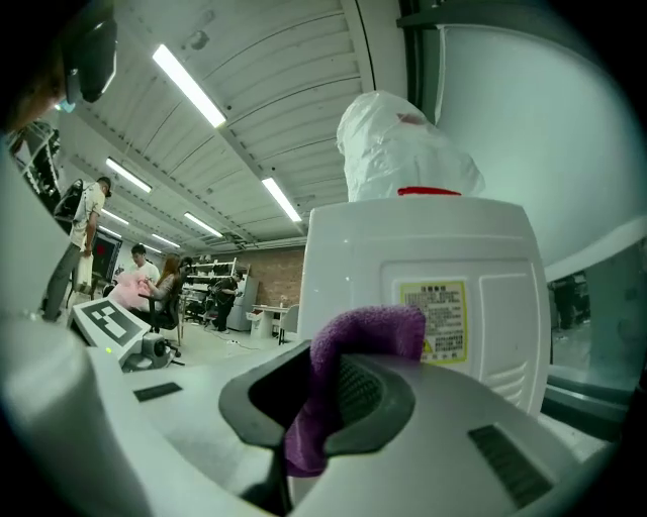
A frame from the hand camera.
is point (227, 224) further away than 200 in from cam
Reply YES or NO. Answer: NO
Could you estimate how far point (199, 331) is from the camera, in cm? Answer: 255.2
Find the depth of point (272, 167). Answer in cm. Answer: 215.7
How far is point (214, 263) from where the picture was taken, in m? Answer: 4.123
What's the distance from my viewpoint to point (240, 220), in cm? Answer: 359.4
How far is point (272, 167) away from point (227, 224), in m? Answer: 2.252
